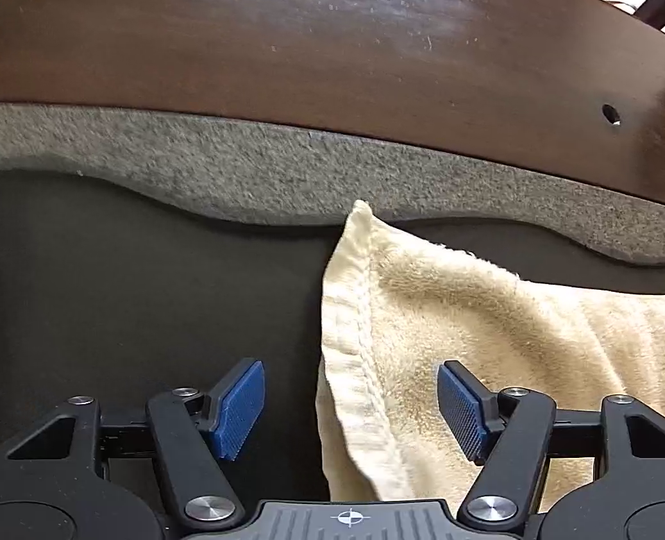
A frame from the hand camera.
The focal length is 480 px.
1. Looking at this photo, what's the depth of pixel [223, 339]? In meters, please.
About 0.188 meters from the camera.
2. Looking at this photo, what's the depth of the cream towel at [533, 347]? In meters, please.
Approximately 0.187 meters.
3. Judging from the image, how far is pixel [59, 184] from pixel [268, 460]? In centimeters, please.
~15.0 centimeters
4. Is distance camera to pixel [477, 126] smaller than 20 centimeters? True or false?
False.
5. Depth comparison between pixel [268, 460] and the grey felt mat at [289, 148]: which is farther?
That would be the grey felt mat at [289, 148].
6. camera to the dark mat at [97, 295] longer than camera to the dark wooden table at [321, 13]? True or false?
False.
